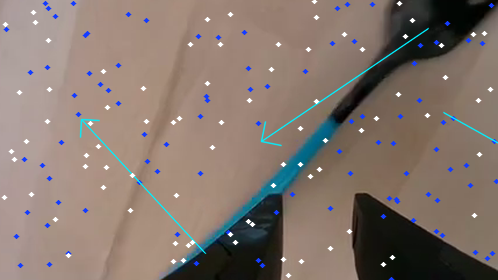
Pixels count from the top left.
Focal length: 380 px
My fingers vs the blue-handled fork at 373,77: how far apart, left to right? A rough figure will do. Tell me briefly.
About 2 cm right.
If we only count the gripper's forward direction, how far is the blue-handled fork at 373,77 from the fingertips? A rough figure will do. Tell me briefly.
The blue-handled fork at 373,77 is 3 cm ahead.
